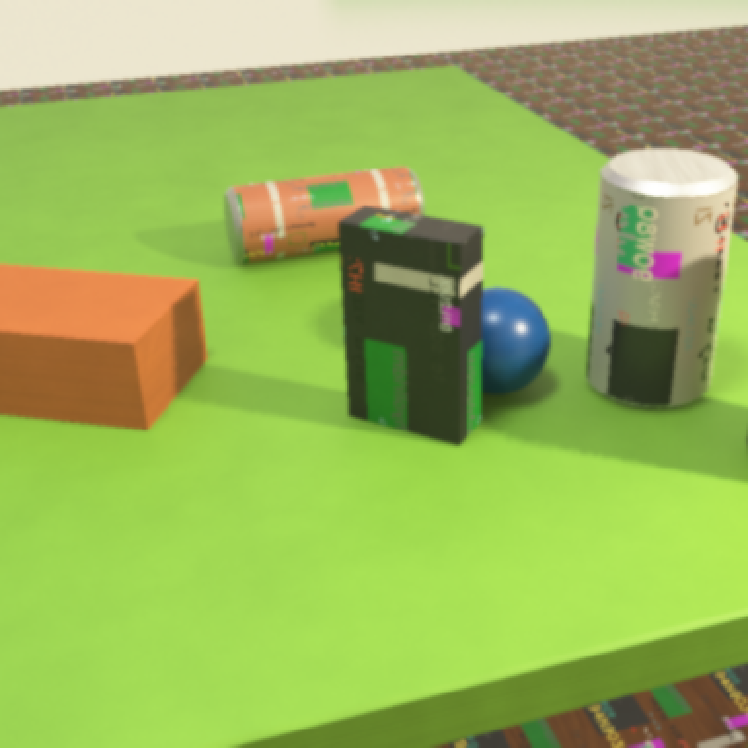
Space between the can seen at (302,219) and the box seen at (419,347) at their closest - 18.9 cm
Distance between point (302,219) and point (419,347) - 23.9 cm
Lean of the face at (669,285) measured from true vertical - 0°
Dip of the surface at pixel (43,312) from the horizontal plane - 0°
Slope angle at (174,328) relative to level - 90°
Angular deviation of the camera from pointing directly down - 62°
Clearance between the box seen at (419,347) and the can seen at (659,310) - 6.8 cm
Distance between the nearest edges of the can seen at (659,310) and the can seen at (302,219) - 20.0 cm
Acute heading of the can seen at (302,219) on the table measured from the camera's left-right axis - 17°
